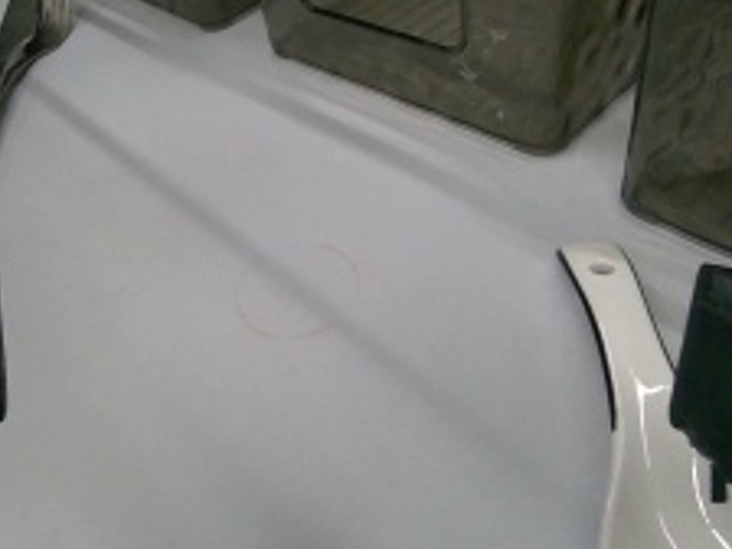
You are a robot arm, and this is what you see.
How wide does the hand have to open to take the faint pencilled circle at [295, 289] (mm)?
Around 39mm
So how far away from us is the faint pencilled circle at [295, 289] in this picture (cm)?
Around 22.5cm
